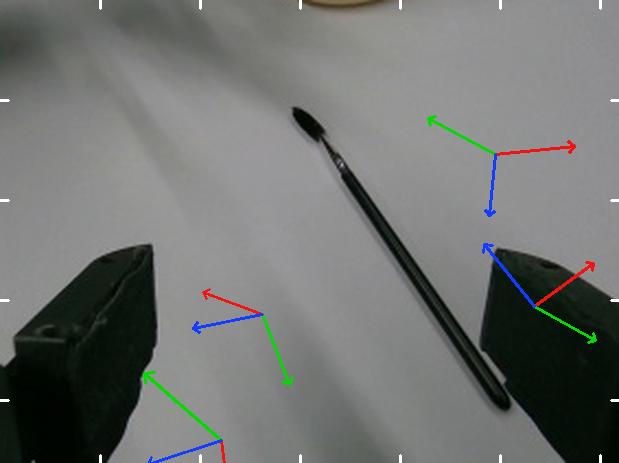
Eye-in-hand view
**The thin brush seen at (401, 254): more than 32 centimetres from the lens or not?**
no

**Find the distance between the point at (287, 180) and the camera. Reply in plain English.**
Somewhere near 22.6 centimetres.

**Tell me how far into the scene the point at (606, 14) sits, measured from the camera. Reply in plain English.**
I'd estimate 27.7 centimetres.

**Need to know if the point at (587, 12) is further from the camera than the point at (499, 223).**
yes

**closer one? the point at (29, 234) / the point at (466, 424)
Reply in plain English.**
The point at (466, 424), I think.

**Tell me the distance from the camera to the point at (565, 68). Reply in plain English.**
That's 25.3 centimetres.

